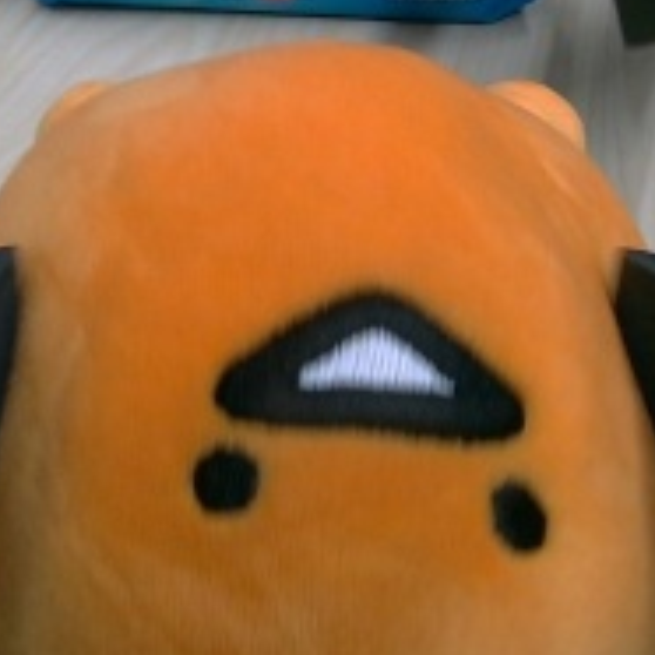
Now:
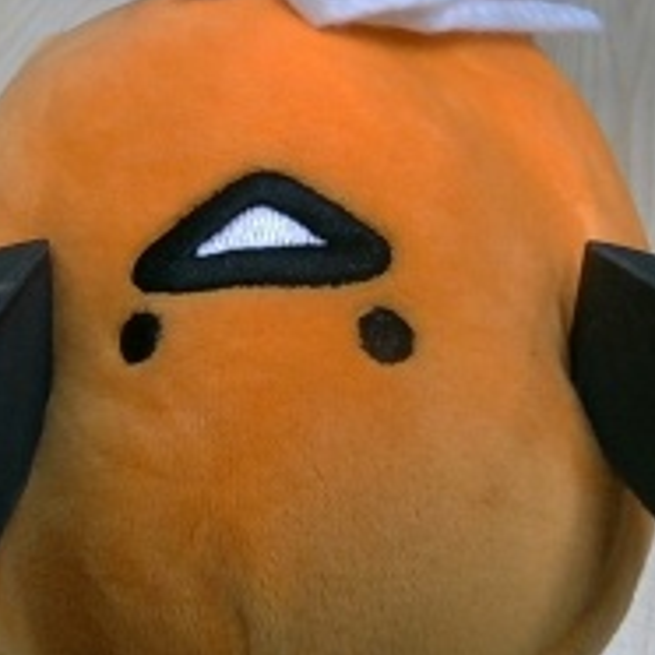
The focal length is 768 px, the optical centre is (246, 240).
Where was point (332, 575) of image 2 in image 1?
out of view
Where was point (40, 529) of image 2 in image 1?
out of view
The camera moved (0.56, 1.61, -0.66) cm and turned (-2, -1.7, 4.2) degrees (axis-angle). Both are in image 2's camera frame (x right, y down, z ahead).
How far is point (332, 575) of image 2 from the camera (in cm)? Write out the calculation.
Match in image 1: out of view, so can't triangulate
Estimated depth ~ 7.6 cm
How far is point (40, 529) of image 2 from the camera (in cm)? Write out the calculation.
Match in image 1: out of view, so can't triangulate
Estimated depth ~ 8.5 cm
